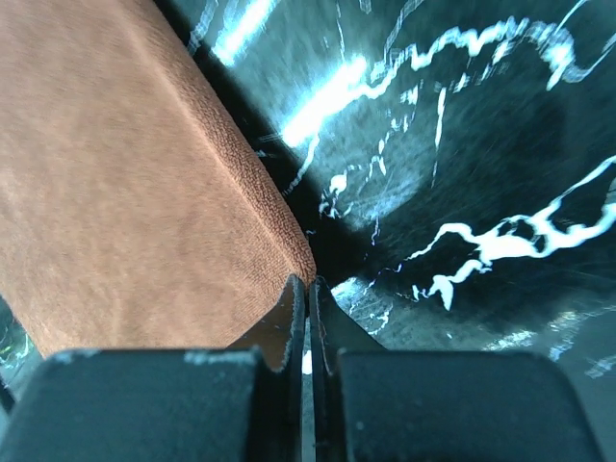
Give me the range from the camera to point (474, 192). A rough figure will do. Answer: 0.13 meters
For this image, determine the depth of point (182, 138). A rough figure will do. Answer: 0.17 meters
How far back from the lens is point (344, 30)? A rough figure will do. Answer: 0.13 meters
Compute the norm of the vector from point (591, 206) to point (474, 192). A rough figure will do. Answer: 0.03 meters
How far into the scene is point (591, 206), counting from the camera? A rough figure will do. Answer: 0.11 meters
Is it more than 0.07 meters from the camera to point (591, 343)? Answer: Yes
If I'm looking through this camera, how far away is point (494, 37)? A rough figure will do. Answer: 0.11 meters
